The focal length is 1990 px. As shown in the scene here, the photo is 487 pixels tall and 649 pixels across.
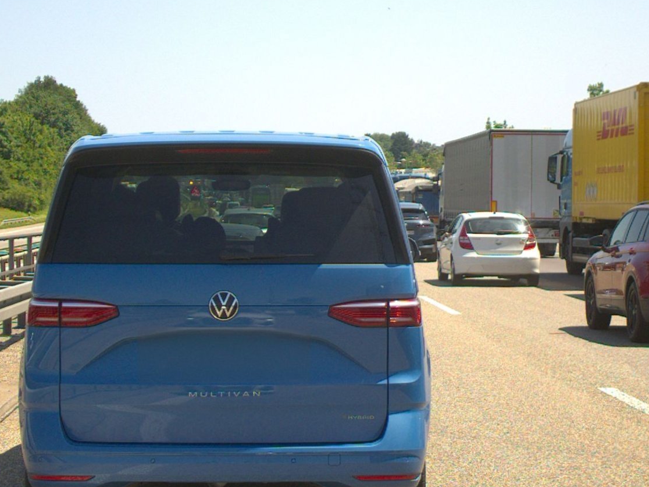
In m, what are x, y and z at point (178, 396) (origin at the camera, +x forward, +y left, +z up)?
(8.74, 0.64, -0.67)

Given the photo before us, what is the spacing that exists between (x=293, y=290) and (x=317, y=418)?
57 cm

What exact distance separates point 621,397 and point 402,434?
789 centimetres

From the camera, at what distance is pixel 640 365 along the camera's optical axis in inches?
771

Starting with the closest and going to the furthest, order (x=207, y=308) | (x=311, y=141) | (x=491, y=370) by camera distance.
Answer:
1. (x=207, y=308)
2. (x=311, y=141)
3. (x=491, y=370)

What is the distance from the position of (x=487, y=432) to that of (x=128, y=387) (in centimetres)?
539

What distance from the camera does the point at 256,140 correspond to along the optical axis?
30.1 ft

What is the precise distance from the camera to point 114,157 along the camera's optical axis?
8804 millimetres

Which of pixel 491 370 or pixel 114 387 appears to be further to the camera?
pixel 491 370

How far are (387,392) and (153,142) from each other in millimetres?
1546

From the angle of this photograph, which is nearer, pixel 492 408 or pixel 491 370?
pixel 492 408

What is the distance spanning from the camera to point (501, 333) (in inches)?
964

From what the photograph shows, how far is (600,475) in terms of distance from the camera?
11.6 m

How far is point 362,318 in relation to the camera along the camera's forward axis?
877 centimetres

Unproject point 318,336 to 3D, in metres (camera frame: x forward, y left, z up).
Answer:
(8.74, 0.03, -0.40)

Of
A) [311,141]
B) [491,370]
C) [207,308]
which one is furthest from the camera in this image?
[491,370]

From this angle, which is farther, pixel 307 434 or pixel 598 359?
pixel 598 359

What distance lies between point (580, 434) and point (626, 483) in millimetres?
2364

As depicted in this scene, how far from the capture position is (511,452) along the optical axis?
12.6 meters

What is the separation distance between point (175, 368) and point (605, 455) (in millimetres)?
4669

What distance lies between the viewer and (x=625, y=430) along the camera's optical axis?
1392 cm

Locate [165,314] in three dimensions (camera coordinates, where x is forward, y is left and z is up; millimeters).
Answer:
(8705, 696, -308)

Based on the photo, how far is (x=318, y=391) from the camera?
28.7ft
